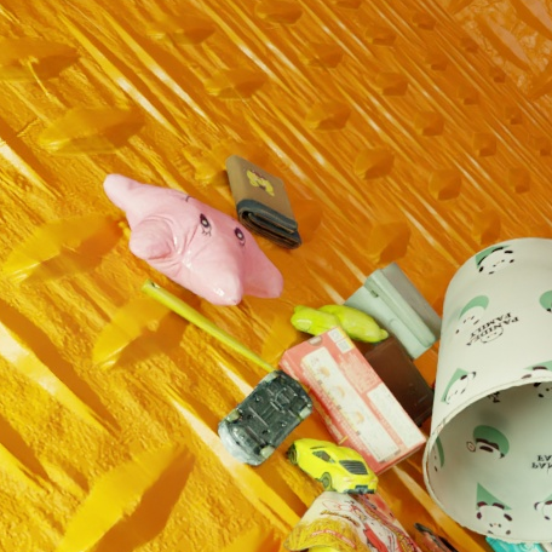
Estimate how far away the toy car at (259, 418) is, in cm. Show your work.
Opposite edges: (299, 383), (230, 454)
Actual size across the view ≈ 8.9 cm
Size in pixels = √((299 − 230)² + (454 − 383)²) = 99 px
Focal length ≈ 1110 px
Depth = focal length × actual size ÷ size in pixels = 1110 × 8.9 ÷ 99 = 99.8 cm
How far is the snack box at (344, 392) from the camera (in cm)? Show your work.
Opposite edges: (320, 333), (411, 455)
Actual size across the view ≈ 15.2 cm
Size in pixels = √((411 − 320)² + (455 − 333)²) = 152 px
Depth = focal length × actual size ÷ size in pixels = 1110 × 15.2 ÷ 152 = 111.0 cm
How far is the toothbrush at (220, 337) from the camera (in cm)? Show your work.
Opposite edges: (145, 282), (275, 378)
Actual size across the view ≈ 15.4 cm
Size in pixels = √((275 − 145)² + (378 − 282)²) = 162 px
Depth = focal length × actual size ÷ size in pixels = 1110 × 15.4 ÷ 162 = 105.5 cm
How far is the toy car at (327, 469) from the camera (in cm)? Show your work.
Opposite edges: (287, 452), (378, 483)
Actual size across the view ≈ 8.6 cm
Size in pixels = √((378 − 287)² + (483 − 452)²) = 96 px
Depth = focal length × actual size ÷ size in pixels = 1110 × 8.6 ÷ 96 = 99.4 cm
